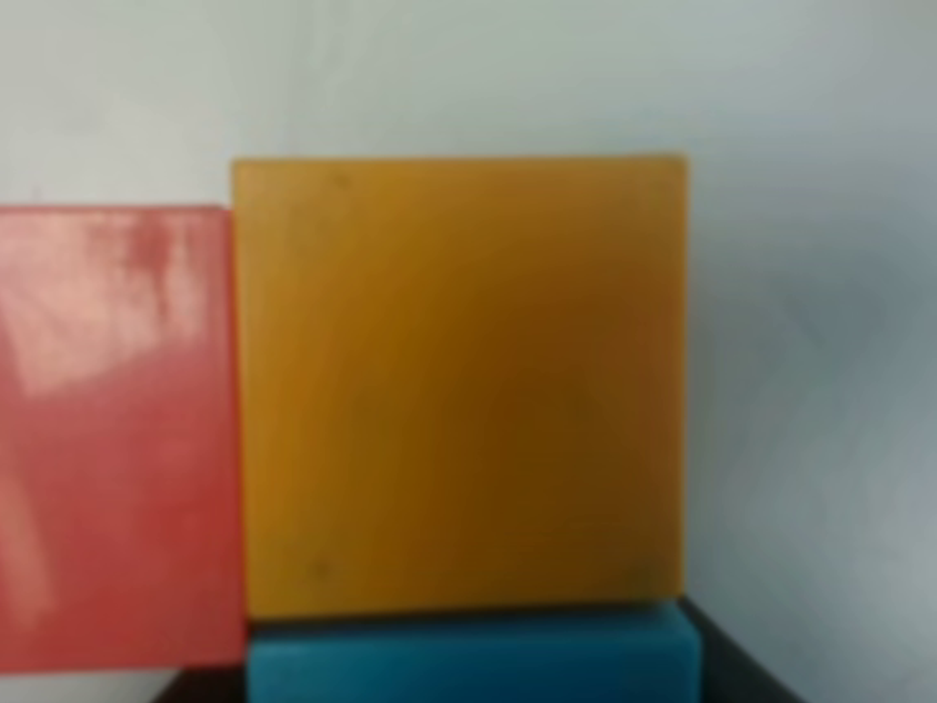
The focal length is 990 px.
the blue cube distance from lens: 3.8 in
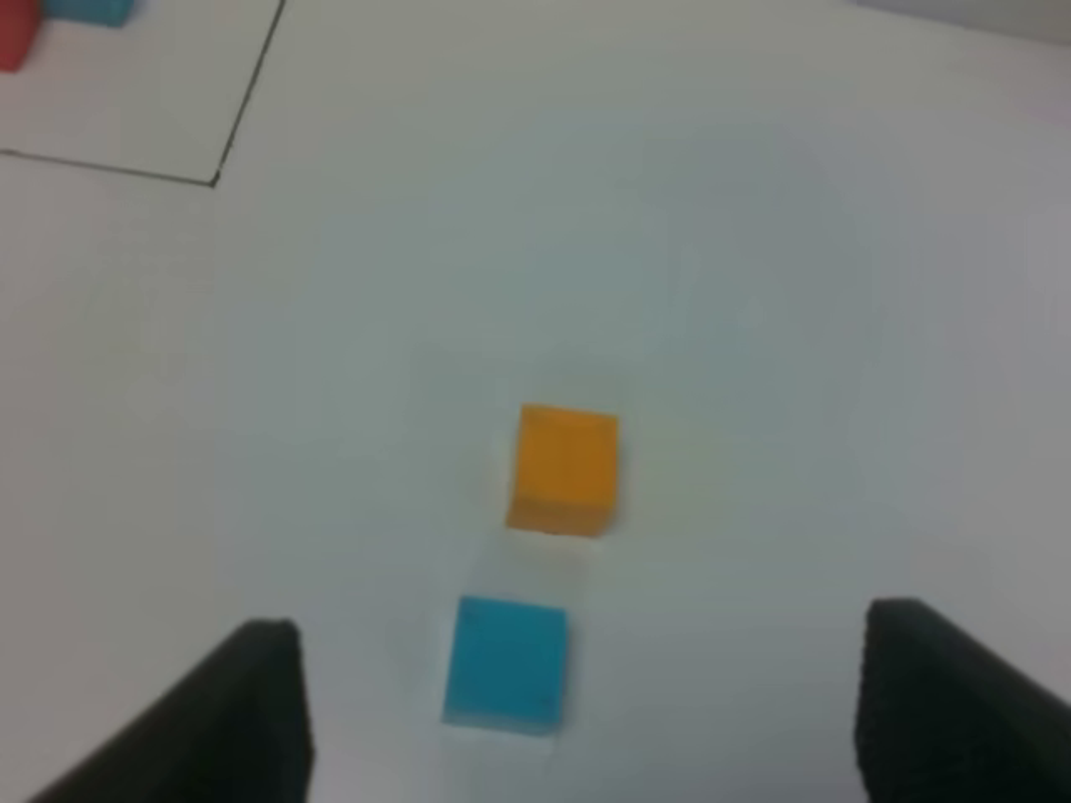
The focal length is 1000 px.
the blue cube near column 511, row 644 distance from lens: 14.3 in
